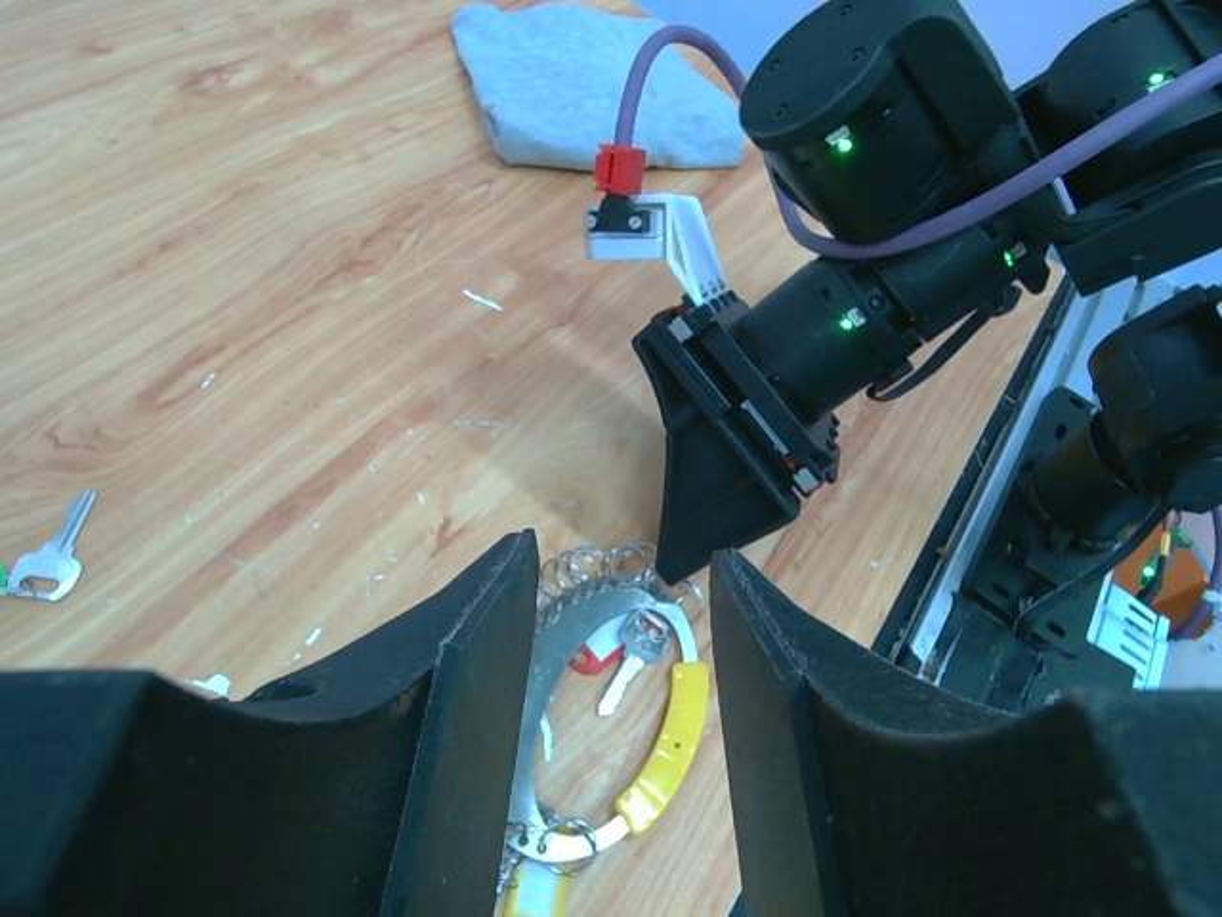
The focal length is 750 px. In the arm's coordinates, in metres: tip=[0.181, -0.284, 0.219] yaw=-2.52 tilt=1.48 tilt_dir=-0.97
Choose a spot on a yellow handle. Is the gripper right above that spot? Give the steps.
Yellow handle: pixel (663, 772)
Where the gripper would land: (524, 779)
Error right in the image ≈ 0.059 m
Error up in the image ≈ 0.005 m
Image right, in the arm's axes = (cos(yaw), sin(yaw)) = (cos(-2.52), sin(-2.52)) = (-0.813, -0.582)
Image up, in the arm's axes = (-sin(yaw), cos(yaw)) = (0.582, -0.813)
Move = error right * image right + error up * image up = 0.059 * (-0.813, -0.582) + 0.005 * (0.582, -0.813) = (-0.045, -0.038) m
Target = tip + move = (0.181, -0.284) + (-0.045, -0.038) = (0.136, -0.322) m
Length of the move = sqrt((-0.045)^2 + (-0.038)^2) = 0.059 m
Lined up (within 0.02 m)? 0.059 >= 0.02, so no
